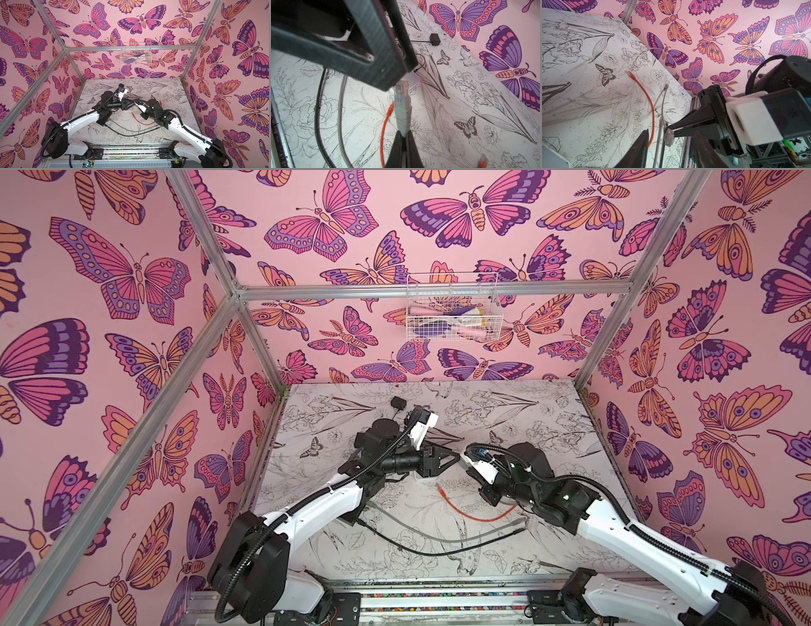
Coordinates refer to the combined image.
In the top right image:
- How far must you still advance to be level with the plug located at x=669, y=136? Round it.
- About 0.03 metres.
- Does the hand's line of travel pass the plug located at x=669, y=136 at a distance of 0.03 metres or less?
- Nope.
